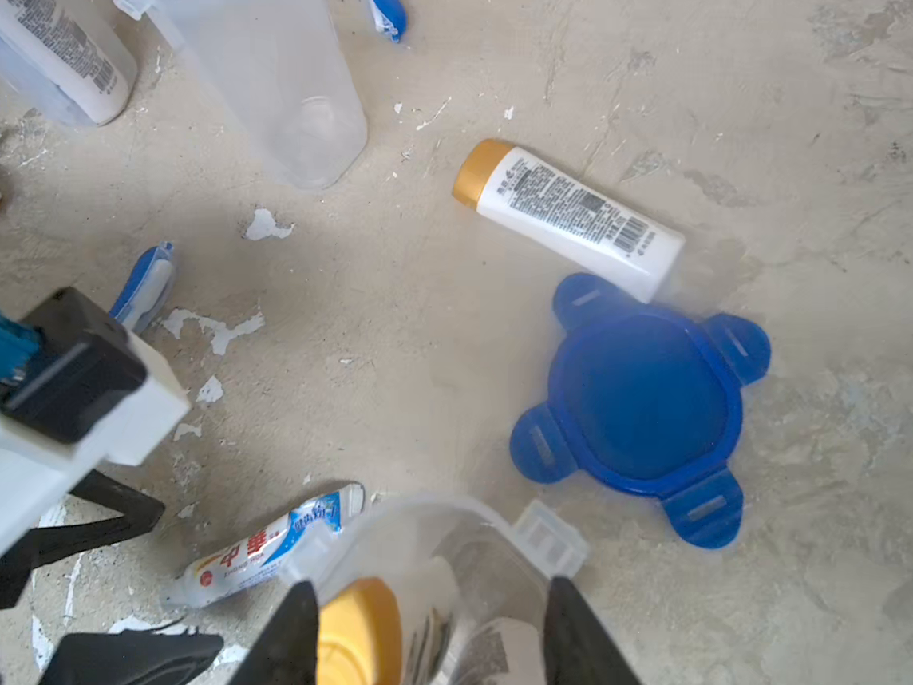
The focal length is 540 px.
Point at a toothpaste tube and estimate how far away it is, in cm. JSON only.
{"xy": [234, 569], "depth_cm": 24.6}
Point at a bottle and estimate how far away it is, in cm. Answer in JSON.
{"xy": [357, 646], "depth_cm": 10.5}
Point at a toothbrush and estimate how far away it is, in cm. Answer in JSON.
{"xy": [389, 13], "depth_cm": 35.9}
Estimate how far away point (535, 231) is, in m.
0.280
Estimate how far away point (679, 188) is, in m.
0.296
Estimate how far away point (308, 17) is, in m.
0.245
